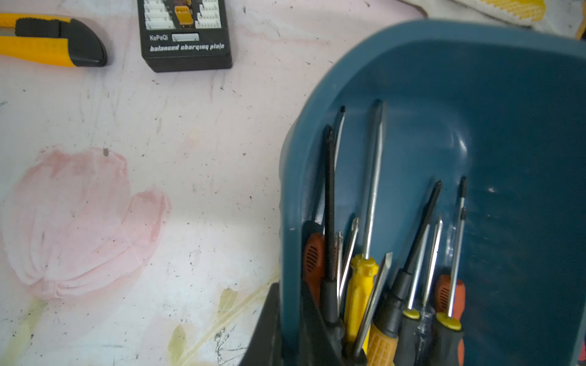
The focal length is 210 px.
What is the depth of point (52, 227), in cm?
15.7
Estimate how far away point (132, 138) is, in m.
0.171
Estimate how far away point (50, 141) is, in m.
0.163
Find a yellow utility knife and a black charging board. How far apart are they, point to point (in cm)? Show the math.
Yellow utility knife: at (58, 41), depth: about 15.6 cm
Black charging board: at (180, 44), depth: about 16.7 cm
Gap across the image: about 8.7 cm
Depth gap = 16.7 - 15.6 = 1.1 cm
Distance = sqrt(gap across the image^2 + depth gap^2) = sqrt(8.7^2 + 1.1^2) = 8.8 cm
